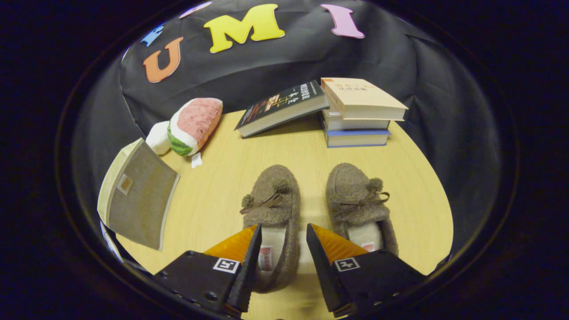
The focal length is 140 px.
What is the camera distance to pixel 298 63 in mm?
482

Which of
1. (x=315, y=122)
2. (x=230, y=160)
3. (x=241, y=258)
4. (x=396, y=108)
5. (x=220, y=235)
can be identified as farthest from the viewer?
(x=315, y=122)

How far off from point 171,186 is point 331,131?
17.72 inches

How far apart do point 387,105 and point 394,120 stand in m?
0.05

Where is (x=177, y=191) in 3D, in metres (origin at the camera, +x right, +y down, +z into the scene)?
(-0.298, 0.089, 0.290)

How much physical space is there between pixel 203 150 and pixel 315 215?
1.312 ft

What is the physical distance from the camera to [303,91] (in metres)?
0.35

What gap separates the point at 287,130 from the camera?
0.41 meters

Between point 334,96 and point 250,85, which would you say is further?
point 250,85

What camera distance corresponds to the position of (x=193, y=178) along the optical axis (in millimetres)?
319

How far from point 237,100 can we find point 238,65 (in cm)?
21.3

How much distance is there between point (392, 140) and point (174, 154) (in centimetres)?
75.8

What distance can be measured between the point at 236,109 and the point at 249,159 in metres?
0.47

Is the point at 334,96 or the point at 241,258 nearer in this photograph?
the point at 241,258

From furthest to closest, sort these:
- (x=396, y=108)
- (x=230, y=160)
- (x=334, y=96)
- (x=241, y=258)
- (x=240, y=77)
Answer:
(x=240, y=77), (x=230, y=160), (x=334, y=96), (x=396, y=108), (x=241, y=258)

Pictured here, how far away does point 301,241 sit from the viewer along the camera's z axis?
188 mm

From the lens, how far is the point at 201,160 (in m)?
0.36

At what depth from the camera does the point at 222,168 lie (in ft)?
1.09

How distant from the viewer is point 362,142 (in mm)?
322

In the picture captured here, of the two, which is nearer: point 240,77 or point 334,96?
point 334,96

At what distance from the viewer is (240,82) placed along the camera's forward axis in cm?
54.0

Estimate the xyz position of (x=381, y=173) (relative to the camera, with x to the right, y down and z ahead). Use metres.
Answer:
(0.198, 0.027, 0.259)

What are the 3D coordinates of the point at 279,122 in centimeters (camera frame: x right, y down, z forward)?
(-2.3, -12.0, 36.1)
